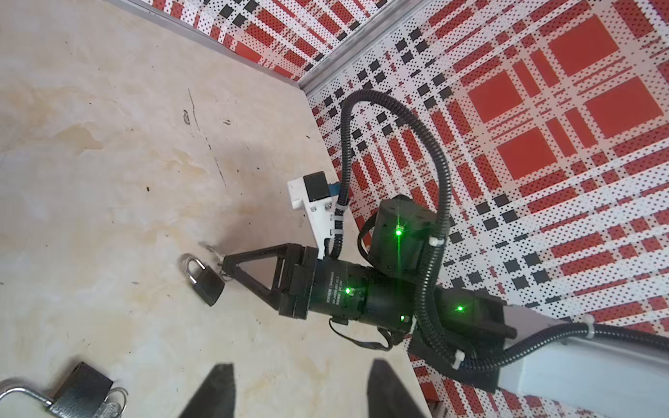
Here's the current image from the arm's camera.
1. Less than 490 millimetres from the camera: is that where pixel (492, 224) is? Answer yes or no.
no
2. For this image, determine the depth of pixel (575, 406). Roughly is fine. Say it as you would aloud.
two hundred eighty-seven millimetres
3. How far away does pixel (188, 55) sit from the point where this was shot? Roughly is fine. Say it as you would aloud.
four hundred sixty-six millimetres
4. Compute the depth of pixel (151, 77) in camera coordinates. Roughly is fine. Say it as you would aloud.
three hundred ninety-one millimetres
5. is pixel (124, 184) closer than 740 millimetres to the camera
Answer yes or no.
yes
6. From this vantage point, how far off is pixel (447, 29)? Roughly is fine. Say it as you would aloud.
six hundred seventy-seven millimetres
